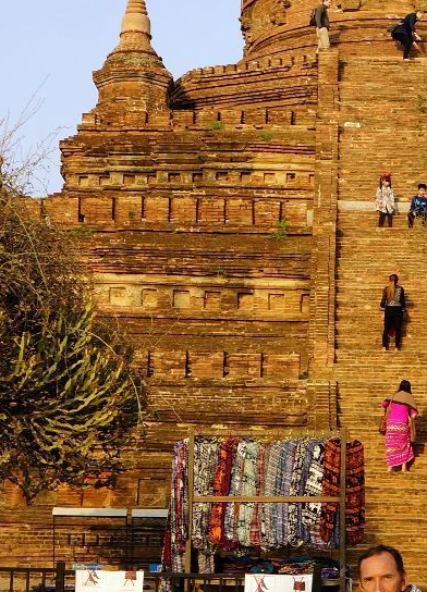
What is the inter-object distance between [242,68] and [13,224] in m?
23.1

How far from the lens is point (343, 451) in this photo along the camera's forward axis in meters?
12.8

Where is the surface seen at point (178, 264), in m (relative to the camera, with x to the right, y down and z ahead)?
(-0.64, -0.56, 24.28)

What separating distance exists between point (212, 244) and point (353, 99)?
614 centimetres

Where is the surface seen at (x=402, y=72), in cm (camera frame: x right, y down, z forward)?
(428, -507, 3037)

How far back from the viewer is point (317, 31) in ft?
113

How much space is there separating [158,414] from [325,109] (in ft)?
34.9

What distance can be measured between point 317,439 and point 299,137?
1519 cm

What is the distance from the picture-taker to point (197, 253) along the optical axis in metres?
24.4

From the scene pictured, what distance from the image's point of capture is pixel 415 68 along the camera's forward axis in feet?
100

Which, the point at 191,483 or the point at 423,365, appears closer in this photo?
the point at 191,483

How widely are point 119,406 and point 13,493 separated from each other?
6833mm

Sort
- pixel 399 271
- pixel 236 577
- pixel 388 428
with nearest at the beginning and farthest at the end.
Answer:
pixel 236 577 → pixel 388 428 → pixel 399 271

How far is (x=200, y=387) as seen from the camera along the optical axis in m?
20.4

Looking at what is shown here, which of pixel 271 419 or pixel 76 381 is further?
pixel 271 419

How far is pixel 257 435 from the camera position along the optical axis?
18.2m

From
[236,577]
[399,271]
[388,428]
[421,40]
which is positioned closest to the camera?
[236,577]

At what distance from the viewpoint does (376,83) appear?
29.8 meters

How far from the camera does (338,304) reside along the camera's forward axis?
2272cm

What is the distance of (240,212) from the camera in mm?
26151

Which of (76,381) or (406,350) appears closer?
(76,381)

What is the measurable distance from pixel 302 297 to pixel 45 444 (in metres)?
12.5

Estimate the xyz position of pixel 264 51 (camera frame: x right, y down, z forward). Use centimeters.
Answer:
(140, -675, 3718)
